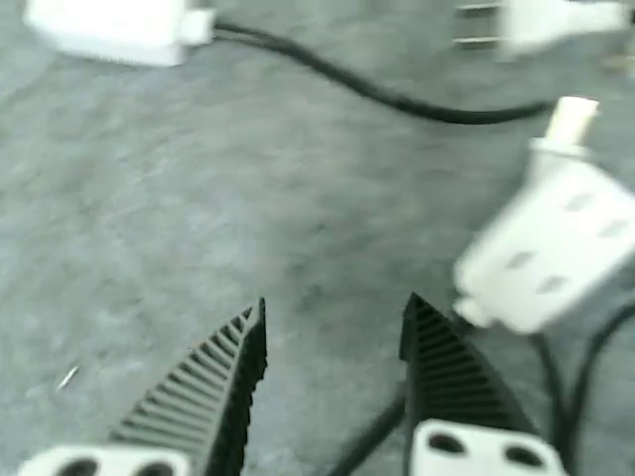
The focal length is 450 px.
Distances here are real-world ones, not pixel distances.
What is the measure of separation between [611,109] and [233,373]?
135 mm

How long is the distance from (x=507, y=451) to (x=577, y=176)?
8.3cm

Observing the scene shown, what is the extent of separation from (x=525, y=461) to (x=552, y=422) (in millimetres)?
85

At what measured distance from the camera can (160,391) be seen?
89 mm

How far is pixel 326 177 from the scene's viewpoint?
142 millimetres

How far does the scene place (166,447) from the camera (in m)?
0.076

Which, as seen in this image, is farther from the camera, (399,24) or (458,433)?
(399,24)

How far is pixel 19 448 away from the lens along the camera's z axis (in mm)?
146

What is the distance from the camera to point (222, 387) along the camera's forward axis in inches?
3.52

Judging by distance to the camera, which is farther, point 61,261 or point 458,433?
point 61,261

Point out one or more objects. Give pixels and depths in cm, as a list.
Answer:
- white adapter (550,248): 12.5 cm

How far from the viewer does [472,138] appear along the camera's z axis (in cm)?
14.1

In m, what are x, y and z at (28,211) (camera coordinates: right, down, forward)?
(-0.092, -0.007, 0.150)

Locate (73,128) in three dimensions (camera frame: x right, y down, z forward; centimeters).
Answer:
(-7.7, -3.5, 15.0)

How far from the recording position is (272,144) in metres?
0.144

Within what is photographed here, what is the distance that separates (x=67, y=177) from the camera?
0.490 feet

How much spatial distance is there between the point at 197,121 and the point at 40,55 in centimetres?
6.0
